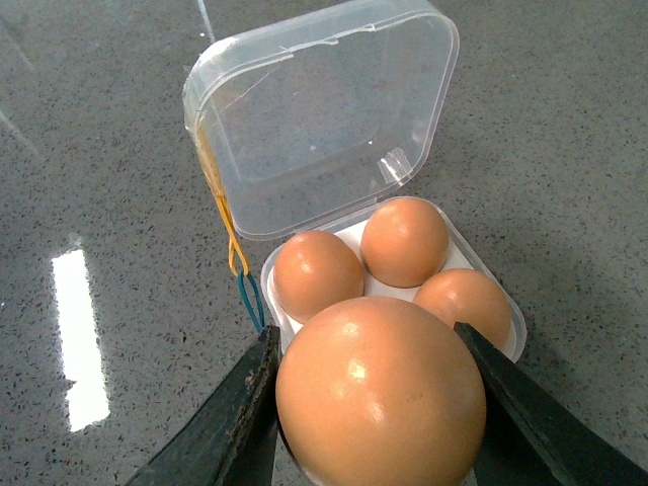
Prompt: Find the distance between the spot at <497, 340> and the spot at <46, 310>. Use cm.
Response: approximately 24.6 cm

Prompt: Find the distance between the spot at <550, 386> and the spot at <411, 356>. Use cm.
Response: approximately 16.0 cm

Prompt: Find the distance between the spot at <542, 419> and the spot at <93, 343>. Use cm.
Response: approximately 22.7 cm

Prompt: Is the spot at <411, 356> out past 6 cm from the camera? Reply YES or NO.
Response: YES

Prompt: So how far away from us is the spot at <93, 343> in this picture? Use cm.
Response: approximately 22.2 cm

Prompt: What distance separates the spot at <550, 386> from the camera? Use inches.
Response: approximately 7.5 in

